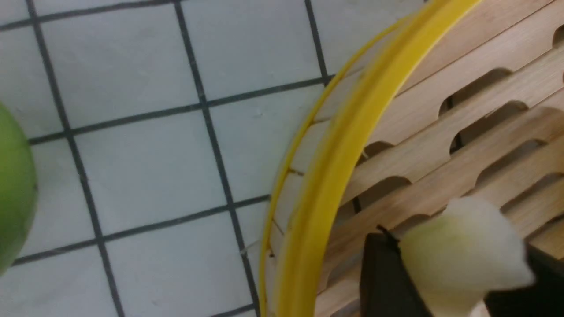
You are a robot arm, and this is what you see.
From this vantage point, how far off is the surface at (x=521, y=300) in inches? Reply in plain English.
Along the camera's viewing axis, the surface at (x=521, y=300) is 3.8in out.
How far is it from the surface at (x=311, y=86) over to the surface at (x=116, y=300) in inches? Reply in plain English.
The straight-line distance between the surface at (x=311, y=86) and the surface at (x=116, y=300) is 4.3in.
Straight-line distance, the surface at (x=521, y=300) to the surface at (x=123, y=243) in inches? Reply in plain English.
The surface at (x=521, y=300) and the surface at (x=123, y=243) are 5.0in apart.
